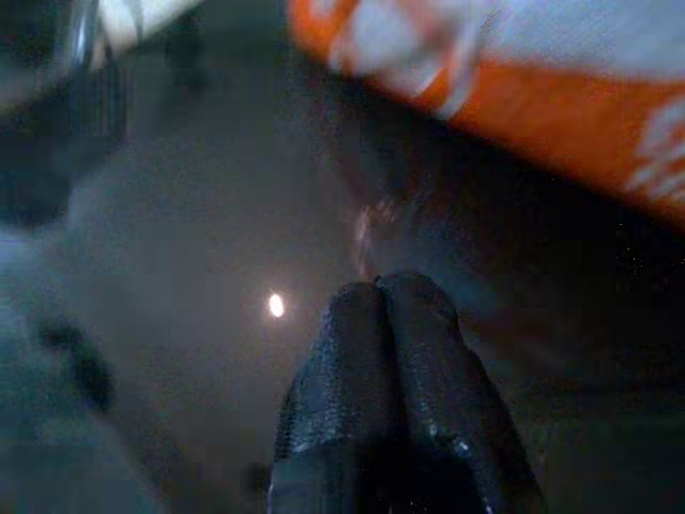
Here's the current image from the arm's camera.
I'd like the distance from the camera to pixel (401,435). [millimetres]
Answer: 59
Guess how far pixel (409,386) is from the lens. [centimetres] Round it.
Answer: 6
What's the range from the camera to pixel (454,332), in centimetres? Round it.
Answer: 7
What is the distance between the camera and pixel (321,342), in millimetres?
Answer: 71
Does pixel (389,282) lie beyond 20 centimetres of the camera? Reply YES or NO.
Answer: NO
